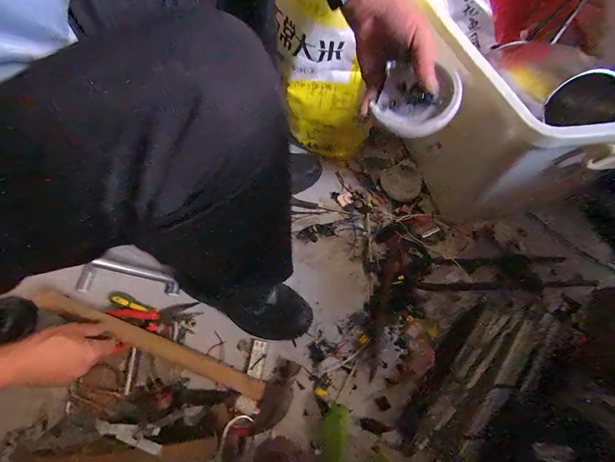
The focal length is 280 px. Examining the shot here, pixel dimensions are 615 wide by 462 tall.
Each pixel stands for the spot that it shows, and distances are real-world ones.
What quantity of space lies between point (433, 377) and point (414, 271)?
0.645ft

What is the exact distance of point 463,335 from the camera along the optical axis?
19.93 inches

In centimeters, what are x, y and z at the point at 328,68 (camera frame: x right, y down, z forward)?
(4.0, -30.8, 52.8)

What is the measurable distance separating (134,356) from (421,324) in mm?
546

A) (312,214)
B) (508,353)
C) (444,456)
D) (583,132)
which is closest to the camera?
(583,132)

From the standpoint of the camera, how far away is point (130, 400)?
0.495m

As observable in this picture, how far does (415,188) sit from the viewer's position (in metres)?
0.648

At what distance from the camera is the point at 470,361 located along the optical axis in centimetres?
48.3

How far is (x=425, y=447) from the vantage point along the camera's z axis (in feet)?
1.455

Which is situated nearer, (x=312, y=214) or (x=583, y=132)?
(x=583, y=132)

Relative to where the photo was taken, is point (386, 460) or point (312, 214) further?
point (312, 214)

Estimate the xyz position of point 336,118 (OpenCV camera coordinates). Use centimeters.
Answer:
(6.4, -25.0, 62.5)

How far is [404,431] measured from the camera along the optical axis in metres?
0.461

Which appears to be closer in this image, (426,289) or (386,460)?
(386,460)

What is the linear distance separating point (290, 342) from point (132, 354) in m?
0.299

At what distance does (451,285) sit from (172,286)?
562 millimetres

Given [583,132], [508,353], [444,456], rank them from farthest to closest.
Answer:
[508,353], [444,456], [583,132]

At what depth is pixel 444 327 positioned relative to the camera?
521 millimetres

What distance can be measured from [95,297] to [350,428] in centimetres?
57.0

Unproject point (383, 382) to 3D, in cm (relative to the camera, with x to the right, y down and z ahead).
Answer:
(13.5, 27.1, 49.9)

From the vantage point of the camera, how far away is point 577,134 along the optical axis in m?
0.326

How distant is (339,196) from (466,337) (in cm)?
38.4

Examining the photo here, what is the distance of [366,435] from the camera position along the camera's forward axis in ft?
1.542
